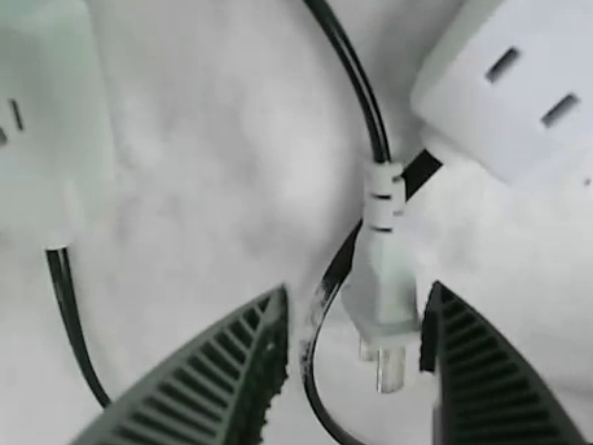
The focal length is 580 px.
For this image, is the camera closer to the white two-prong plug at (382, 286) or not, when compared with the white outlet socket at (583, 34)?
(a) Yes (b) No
(b) No
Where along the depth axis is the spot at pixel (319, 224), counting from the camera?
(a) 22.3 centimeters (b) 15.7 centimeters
(b) 15.7 centimeters
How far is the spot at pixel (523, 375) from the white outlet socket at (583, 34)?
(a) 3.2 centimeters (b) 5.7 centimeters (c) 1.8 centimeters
(b) 5.7 centimeters
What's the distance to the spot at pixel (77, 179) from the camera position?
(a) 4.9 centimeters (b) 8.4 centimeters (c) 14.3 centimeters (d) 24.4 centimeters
(c) 14.3 centimeters
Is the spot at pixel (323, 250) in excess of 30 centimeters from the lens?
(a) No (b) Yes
(a) No
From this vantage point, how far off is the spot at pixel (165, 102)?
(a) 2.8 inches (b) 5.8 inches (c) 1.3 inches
(b) 5.8 inches
